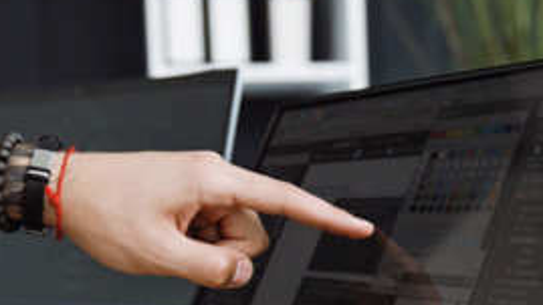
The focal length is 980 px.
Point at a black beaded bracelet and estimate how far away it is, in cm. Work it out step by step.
Position in the image: (1, 182)
Edge pixels: (1, 229), (7, 134)
Span in the image = √((7 - 1)² + (229 - 134)²) = 95 px
Actual span ≈ 6.1 cm
Distance from the camera = focal length · actual span / span in the image = 980 · 6.1 / 95 = 62.9 cm
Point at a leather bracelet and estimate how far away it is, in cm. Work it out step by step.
Position in the image: (39, 184)
Edge pixels: (31, 233), (47, 136)
Span in the image = √((47 - 31)² + (233 - 136)²) = 98 px
Actual span ≈ 6.2 cm
Distance from the camera = focal length · actual span / span in the image = 980 · 6.2 / 98 = 62.0 cm
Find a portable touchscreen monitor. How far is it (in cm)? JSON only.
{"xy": [453, 271], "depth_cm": 52.4}
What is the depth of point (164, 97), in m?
0.83
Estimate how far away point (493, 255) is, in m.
0.51
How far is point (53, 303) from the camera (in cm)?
85.1
